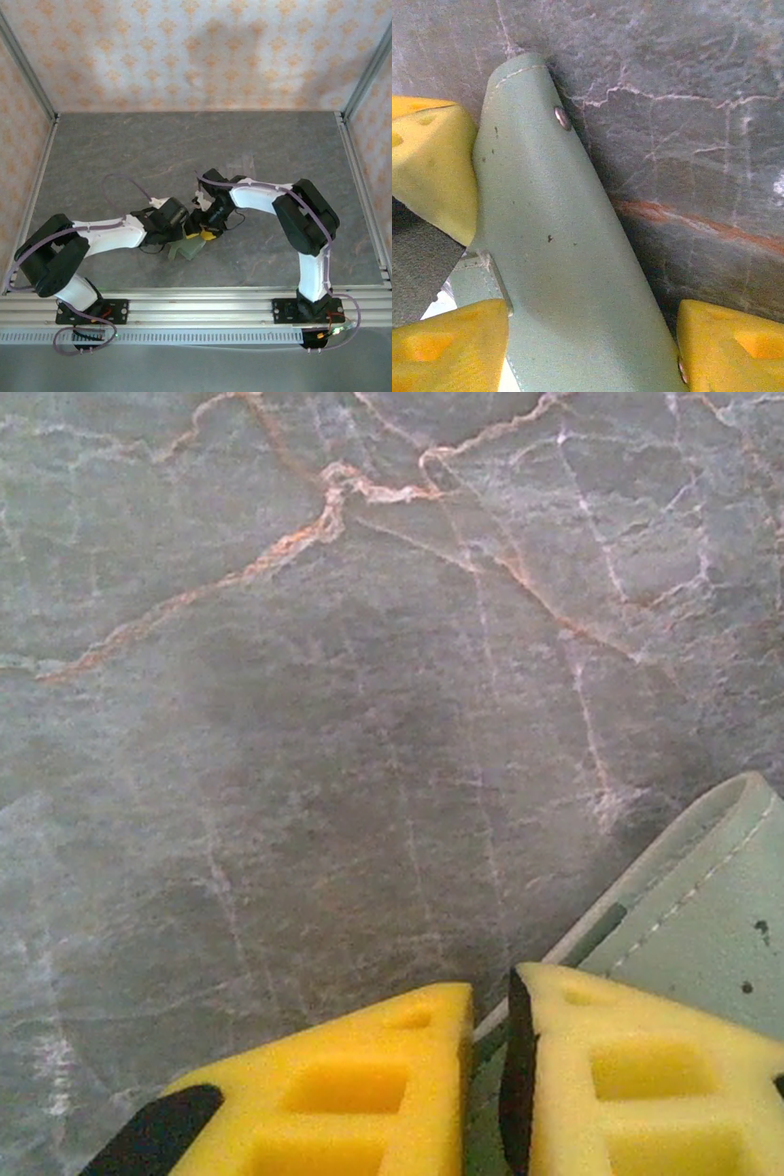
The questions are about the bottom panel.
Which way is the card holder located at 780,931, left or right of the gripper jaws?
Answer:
right
